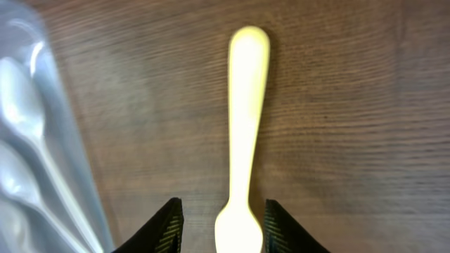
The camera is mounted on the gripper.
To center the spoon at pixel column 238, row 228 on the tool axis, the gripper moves 1 centimeter to the right and 5 centimeters down.
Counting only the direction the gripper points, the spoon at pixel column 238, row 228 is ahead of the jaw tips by 4 centimeters.
